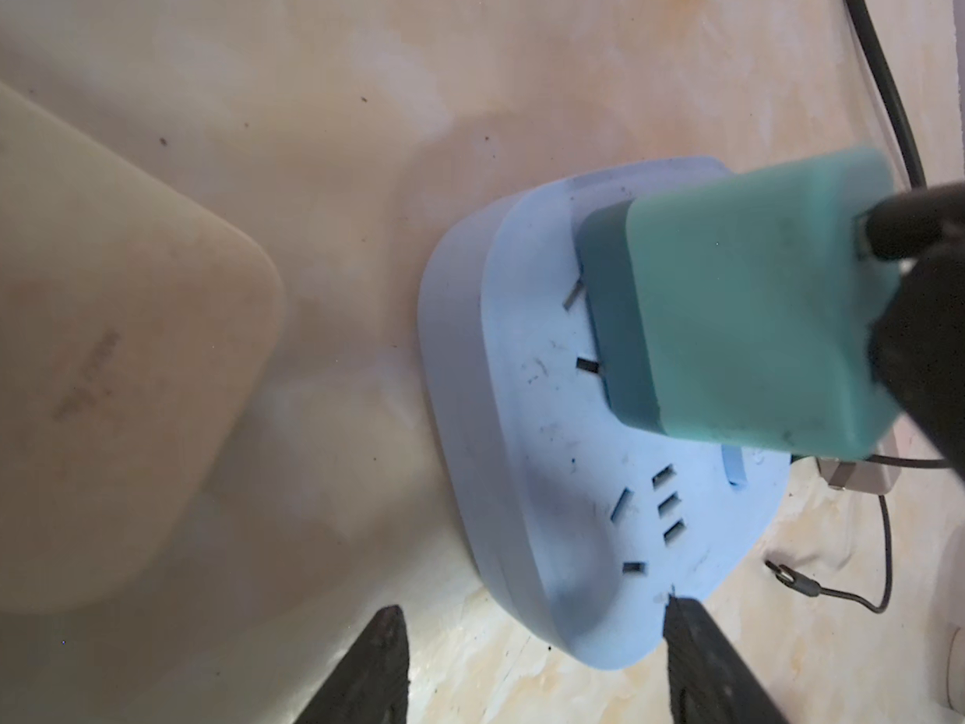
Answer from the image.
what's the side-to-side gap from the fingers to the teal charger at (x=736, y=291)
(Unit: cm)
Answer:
3.0 centimeters to the right.
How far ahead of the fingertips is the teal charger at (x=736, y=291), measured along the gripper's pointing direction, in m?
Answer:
0.009 meters.
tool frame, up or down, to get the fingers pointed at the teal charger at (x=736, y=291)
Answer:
Up.
